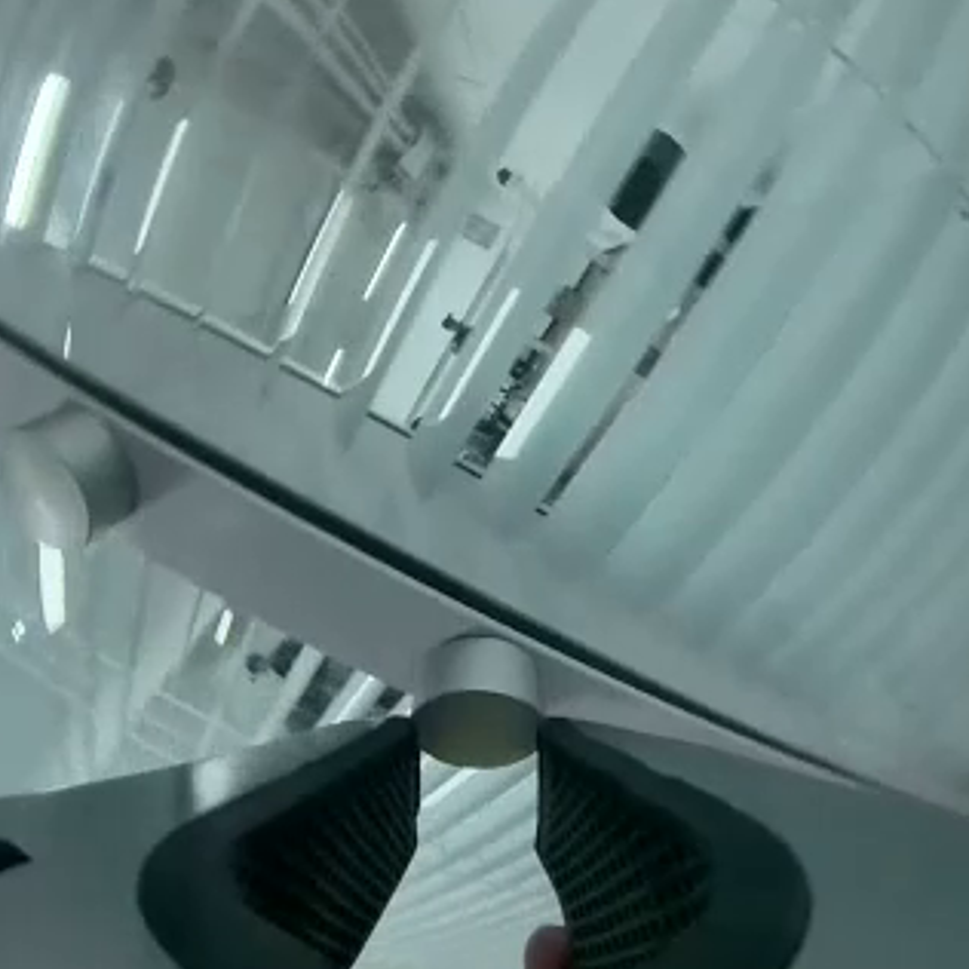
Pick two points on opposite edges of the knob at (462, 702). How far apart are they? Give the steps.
Real size: about 2.8 cm
Edges: (415, 702), (538, 702)
Size in the image = 538 - 415 = 123 px
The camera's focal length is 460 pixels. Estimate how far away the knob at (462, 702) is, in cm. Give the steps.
Distance = focal length * real size / size in the image = 460 * 2.8 / 123 = 10.5 cm
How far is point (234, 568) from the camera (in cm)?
10.1
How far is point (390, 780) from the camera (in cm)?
8.7
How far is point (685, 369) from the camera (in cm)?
9.2
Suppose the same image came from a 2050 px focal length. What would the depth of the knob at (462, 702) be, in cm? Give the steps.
Distance = focal length * real size / size in the image = 2050 * 2.8 / 123 = 46.7 cm
